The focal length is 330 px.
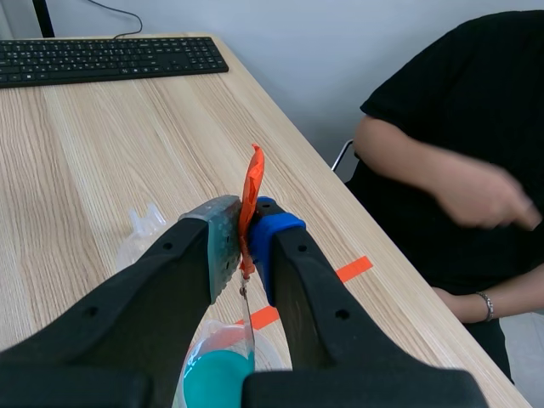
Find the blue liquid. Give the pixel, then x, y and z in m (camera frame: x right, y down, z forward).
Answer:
[217, 379], at (-0.061, 0.181, 0.338)

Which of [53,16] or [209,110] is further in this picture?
[53,16]

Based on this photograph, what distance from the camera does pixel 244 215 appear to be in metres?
0.118

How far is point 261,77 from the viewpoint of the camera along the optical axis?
877 millimetres

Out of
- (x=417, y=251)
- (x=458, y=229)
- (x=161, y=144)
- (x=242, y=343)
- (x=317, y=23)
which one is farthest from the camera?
(x=317, y=23)

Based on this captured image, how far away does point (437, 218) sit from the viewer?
621 mm

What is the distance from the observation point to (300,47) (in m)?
0.804

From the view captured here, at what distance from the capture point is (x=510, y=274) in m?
0.638

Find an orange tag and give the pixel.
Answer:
[252, 191]

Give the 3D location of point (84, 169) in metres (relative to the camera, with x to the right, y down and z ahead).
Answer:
(-0.281, -0.048, 0.481)

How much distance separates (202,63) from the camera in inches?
27.77

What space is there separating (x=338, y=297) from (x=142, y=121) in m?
0.578

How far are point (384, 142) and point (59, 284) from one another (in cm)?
55.3

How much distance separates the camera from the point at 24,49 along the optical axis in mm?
578

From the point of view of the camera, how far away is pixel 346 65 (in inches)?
32.17

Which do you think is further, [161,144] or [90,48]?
[90,48]

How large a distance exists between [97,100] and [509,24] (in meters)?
0.684

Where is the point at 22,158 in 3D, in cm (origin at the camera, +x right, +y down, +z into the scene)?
(-36.2, -6.2, 46.6)

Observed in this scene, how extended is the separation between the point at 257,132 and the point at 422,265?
0.419 metres
